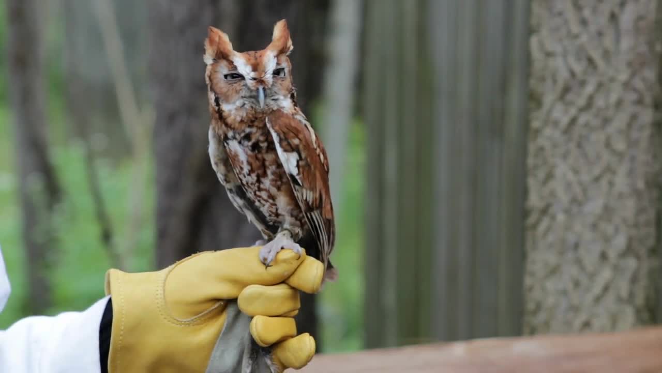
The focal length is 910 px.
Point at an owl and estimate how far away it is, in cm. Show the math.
Position in the image: (267, 147)
Edge pixels: (220, 30), (325, 278)
Apparent size = √((325 - 220)² + (278 - 30)²) = 269 px
Physical size ≈ 20.7 cm
Depth = focal length · physical size / apparent size = 910 · 20.7 / 269 = 70.0 cm
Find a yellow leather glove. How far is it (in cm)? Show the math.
Position in the image: (205, 311)
Edge pixels: (111, 326), (318, 288)
Apparent size = √((318 - 111)² + (326 - 288)²) = 210 px
Physical size ≈ 16.4 cm
Depth = focal length · physical size / apparent size = 910 · 16.4 / 210 = 71.1 cm
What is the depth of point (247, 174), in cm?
70.4
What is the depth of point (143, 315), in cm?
70.9
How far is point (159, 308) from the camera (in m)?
0.712
